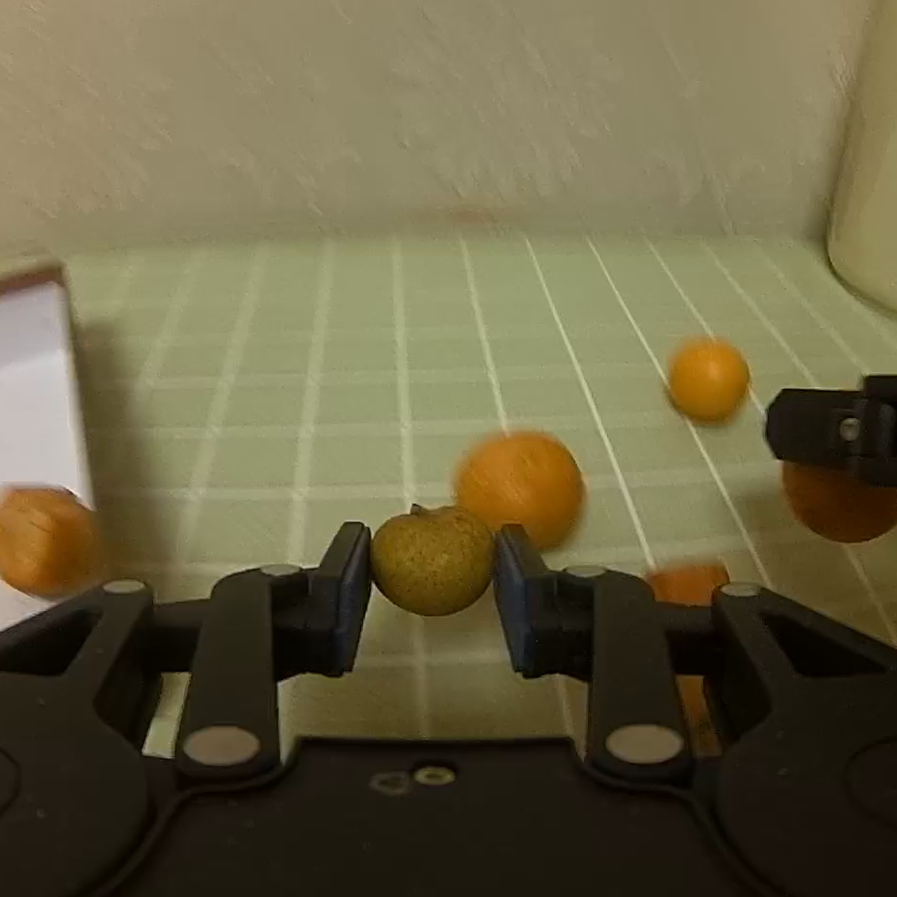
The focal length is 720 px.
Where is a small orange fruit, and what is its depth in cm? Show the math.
Position in the image: (519, 475)
Opposite edges: (475, 446), (574, 524)
Size in pixels = sqrt((574 - 475)^2 + (524 - 446)^2) = 126 px
Actual size ≈ 3.9 cm
Depth = focal length * actual size / size in pixels = 720 * 3.9 / 126 = 22.3 cm
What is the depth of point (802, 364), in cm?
31.5
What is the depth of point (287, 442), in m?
0.265
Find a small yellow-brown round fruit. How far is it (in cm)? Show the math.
Position in the image: (434, 558)
Opposite edges: (432, 509), (432, 616)
Size in pixels = 616 - 509 = 107 px
Actual size ≈ 2.2 cm
Depth = focal length * actual size / size in pixels = 720 * 2.2 / 107 = 14.8 cm
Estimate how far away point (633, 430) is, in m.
0.274
